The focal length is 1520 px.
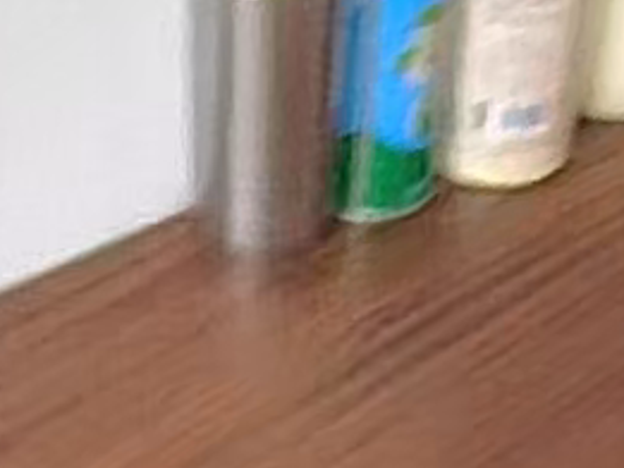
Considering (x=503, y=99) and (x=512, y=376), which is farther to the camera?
(x=503, y=99)

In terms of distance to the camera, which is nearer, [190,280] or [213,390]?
[213,390]

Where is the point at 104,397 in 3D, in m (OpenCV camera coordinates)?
(-0.085, 0.067, 0.633)

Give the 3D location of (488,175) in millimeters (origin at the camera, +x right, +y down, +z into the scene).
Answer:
(91, -30, 778)

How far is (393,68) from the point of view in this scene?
2.266 ft

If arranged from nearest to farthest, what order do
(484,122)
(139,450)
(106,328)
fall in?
(139,450) → (106,328) → (484,122)

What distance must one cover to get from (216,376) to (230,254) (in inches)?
3.51

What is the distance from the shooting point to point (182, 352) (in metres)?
0.662

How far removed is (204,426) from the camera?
0.624 m

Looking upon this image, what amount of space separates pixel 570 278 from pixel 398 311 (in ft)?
0.273

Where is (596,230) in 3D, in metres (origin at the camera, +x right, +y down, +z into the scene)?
(0.138, -0.002, 0.737)

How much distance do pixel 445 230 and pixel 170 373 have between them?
171 mm

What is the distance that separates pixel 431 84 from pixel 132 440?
228 millimetres

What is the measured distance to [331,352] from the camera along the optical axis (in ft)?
2.183

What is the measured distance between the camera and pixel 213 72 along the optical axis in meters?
0.663

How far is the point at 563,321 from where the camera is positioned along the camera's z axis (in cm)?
67.9

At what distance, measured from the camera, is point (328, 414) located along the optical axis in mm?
633

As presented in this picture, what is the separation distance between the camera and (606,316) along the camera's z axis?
682mm

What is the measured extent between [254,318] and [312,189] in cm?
6.8

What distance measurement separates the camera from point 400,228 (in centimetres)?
75.1

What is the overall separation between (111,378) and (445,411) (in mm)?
140

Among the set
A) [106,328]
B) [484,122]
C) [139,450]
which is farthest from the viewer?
[484,122]

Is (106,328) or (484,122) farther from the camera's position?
(484,122)
